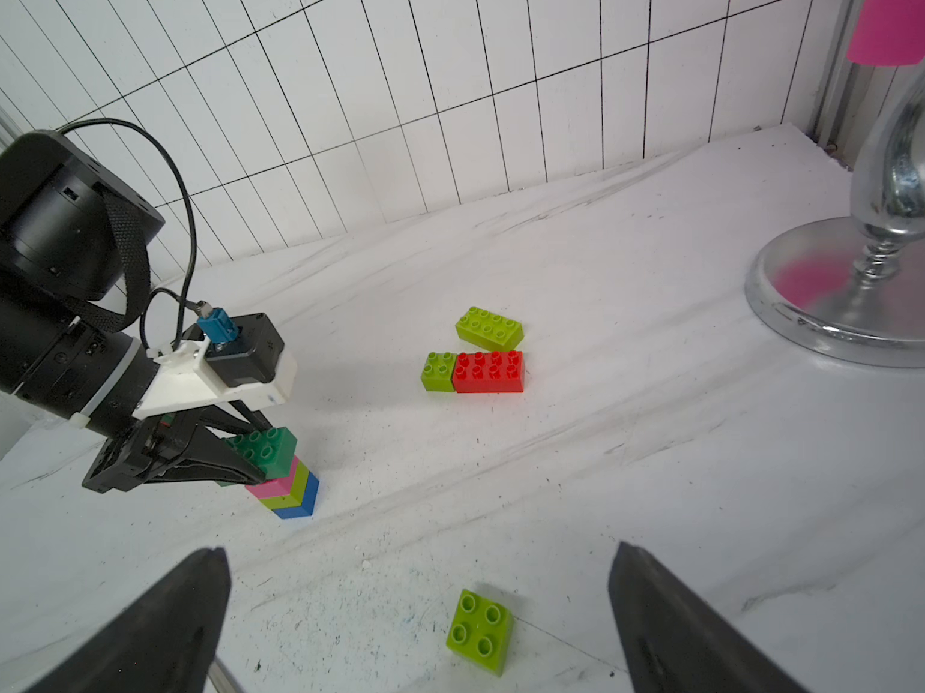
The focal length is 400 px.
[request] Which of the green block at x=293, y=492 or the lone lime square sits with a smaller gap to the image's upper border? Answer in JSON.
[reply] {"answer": "the green block"}
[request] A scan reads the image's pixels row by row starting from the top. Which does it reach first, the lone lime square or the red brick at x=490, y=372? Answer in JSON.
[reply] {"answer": "the red brick"}
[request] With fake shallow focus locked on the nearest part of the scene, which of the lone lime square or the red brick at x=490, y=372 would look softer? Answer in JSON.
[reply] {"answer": "the red brick"}
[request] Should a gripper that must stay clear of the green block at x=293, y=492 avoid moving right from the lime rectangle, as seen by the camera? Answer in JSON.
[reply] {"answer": "no"}
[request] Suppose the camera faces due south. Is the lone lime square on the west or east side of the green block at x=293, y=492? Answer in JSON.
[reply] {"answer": "west"}
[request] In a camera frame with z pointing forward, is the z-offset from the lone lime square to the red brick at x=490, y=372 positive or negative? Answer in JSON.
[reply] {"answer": "positive"}
